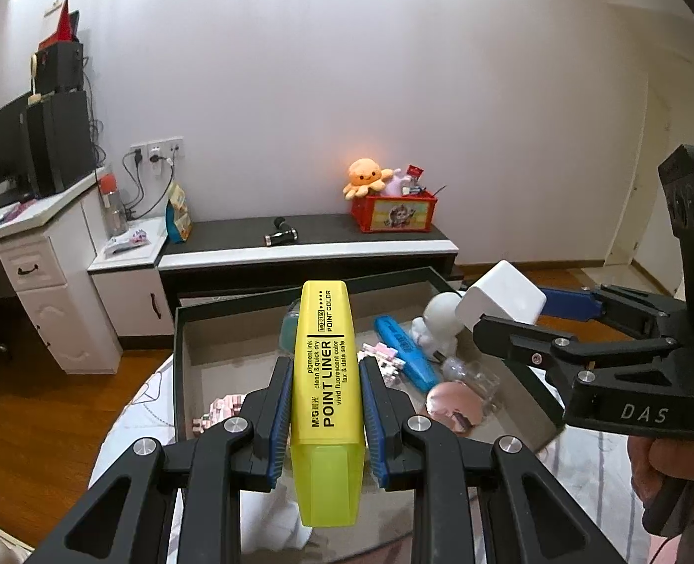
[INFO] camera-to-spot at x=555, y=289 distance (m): 0.16
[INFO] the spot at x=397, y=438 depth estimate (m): 0.07
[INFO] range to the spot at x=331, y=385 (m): 0.10
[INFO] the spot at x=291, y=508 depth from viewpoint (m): 0.14
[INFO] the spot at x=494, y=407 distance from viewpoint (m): 0.25
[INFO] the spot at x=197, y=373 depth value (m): 0.25
